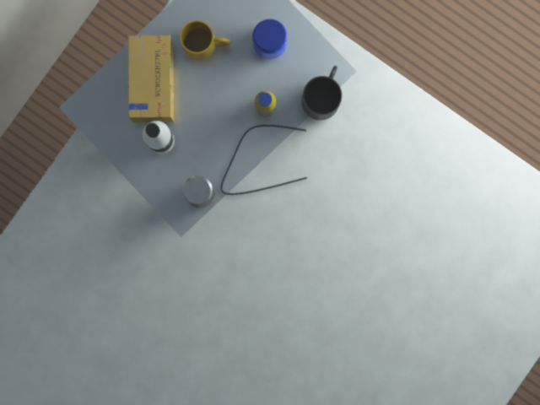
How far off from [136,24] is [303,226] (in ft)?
3.51

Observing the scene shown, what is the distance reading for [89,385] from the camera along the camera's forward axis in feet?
9.72

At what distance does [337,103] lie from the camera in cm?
299.3

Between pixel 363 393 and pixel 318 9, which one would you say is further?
pixel 318 9

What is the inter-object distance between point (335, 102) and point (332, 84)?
0.05 m

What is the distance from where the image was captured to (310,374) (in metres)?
2.97

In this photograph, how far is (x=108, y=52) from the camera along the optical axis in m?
3.76

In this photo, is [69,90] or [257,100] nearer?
[257,100]

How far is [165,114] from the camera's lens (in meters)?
2.90

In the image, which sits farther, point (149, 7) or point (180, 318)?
point (149, 7)

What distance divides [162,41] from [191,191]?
0.34m

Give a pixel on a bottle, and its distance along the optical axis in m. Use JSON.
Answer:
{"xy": [265, 104], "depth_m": 2.863}

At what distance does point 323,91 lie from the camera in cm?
299.5

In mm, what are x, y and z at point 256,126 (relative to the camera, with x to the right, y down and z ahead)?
(-30, -172, 2990)

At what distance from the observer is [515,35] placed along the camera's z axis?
12.357ft

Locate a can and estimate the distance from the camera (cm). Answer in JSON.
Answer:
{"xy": [198, 191], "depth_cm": 286.4}

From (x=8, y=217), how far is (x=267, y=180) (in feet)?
3.47

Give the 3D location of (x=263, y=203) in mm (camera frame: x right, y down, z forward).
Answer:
(-14, 3, 2986)

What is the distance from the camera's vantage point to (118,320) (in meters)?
2.97
